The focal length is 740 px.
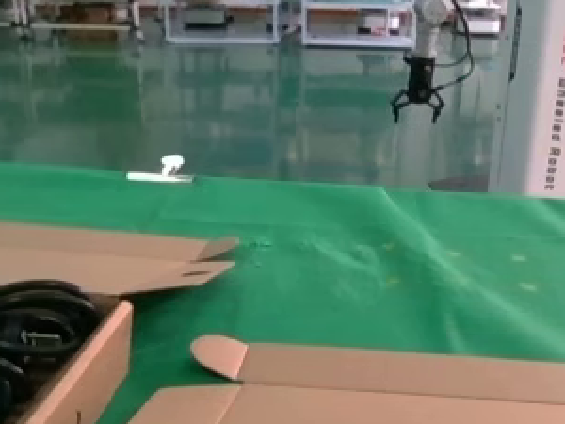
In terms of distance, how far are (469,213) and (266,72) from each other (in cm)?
401.8

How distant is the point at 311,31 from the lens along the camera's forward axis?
5.238 metres

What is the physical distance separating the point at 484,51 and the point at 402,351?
480.4cm

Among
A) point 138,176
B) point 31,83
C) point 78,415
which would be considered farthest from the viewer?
point 31,83

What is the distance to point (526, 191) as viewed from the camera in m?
1.556

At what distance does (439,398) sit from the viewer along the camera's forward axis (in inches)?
17.28

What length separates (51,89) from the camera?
4263mm

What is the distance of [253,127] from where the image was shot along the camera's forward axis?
142.45 inches

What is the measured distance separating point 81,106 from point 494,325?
3687mm

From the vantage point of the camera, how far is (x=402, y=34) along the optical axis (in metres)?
5.124

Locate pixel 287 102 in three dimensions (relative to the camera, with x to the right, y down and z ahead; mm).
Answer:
(31, -598, 4076)

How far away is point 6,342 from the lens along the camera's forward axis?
1.425ft

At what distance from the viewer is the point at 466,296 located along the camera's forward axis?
0.569 m

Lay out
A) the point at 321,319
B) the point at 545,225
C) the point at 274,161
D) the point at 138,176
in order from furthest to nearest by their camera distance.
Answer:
the point at 274,161, the point at 138,176, the point at 545,225, the point at 321,319

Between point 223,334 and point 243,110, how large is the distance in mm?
3434

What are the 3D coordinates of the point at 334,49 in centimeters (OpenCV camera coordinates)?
(36.7, -113.1, 517.3)

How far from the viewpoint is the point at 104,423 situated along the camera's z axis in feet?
1.413

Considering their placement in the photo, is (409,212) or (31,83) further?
(31,83)

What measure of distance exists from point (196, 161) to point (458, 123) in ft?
4.566

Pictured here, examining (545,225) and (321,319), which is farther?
(545,225)

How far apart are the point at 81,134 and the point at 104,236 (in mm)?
2927

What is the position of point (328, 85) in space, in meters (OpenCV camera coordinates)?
(0.278, -0.745, 4.378)
